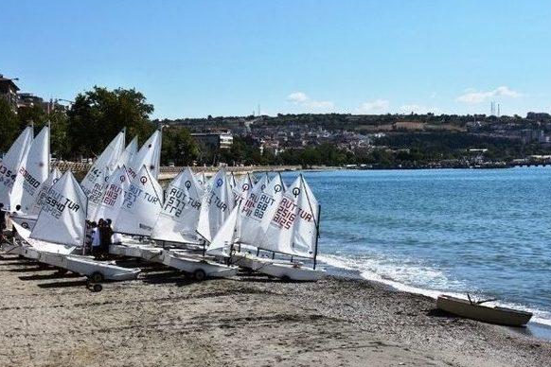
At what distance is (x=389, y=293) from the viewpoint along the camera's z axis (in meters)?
21.6

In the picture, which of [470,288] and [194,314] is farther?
[470,288]

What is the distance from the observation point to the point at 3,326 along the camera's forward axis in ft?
45.7

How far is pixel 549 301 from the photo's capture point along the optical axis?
2243cm

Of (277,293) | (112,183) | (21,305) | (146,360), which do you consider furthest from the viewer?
(112,183)

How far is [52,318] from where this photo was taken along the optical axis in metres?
14.8

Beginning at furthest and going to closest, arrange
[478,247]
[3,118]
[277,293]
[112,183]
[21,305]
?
[3,118] > [478,247] > [112,183] > [277,293] > [21,305]

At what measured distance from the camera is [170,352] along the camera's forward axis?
12617 millimetres

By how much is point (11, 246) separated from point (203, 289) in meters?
6.69

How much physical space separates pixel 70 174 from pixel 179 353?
9.49 m

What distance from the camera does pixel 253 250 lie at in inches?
1150

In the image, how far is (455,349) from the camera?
574 inches

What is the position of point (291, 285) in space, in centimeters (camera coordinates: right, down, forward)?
(47, 306, 2144)

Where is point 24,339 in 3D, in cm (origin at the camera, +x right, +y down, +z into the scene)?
(-459, 285, 1307)

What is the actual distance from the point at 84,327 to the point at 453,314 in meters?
9.29

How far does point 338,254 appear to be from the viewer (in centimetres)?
3346

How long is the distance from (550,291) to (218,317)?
13.5m

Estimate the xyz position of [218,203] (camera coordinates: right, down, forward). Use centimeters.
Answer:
(-185, 66, 2296)

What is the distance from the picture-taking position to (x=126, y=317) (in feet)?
50.3

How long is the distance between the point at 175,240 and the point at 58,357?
35.8 ft

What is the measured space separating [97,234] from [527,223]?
39715 millimetres

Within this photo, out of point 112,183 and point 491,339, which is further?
point 112,183

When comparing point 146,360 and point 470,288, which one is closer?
point 146,360
